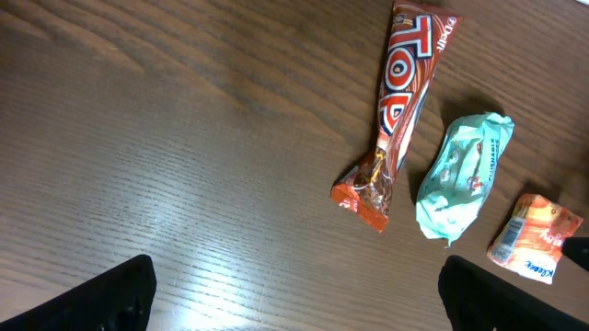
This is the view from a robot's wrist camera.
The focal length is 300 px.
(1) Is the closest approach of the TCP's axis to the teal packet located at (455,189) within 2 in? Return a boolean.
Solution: False
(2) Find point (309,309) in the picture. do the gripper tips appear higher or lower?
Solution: Higher.
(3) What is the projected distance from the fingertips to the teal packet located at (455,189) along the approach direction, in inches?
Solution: 5.5 in.
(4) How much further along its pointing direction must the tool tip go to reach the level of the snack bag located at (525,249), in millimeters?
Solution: 145 mm.
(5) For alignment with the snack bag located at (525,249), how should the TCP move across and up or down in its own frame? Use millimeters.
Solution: Right 215 mm, then down 121 mm.
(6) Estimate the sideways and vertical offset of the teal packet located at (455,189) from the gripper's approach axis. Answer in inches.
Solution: Right 5.1 in, then down 2.0 in.
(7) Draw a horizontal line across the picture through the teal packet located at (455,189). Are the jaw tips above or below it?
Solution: Below.
